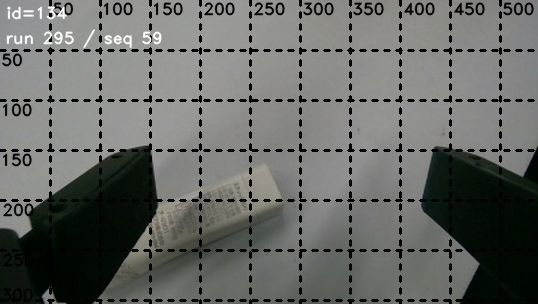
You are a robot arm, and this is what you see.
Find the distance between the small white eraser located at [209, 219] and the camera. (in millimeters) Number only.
108

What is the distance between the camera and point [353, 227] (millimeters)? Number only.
125

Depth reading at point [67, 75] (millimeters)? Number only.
162

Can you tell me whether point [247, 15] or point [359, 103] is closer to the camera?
point [359, 103]

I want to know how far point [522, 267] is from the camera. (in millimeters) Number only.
63

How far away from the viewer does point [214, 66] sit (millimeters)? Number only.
160

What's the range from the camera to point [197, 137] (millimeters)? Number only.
144

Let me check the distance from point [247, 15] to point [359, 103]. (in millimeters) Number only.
90

